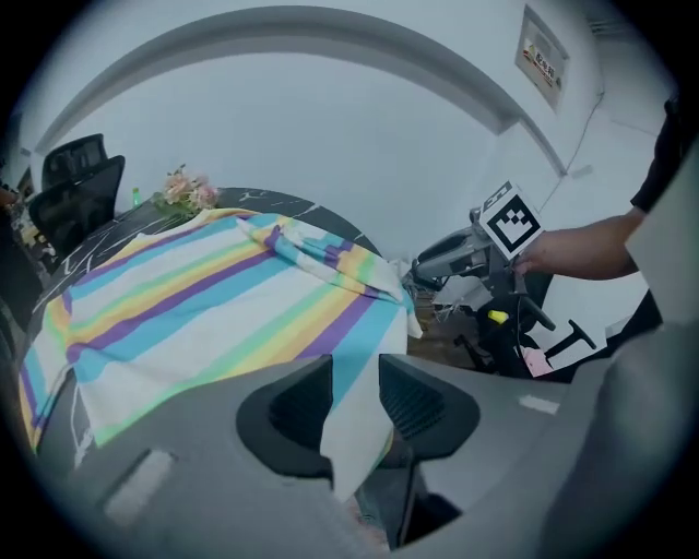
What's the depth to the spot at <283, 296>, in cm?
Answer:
20.5 cm.
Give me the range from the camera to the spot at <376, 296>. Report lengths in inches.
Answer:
9.5 in.
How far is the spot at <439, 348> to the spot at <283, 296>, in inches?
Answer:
48.5 in.
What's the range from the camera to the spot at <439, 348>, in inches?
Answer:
41.8 in.
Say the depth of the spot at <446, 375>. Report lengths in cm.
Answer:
7.2 cm.
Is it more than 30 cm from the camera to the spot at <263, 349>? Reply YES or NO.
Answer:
NO.
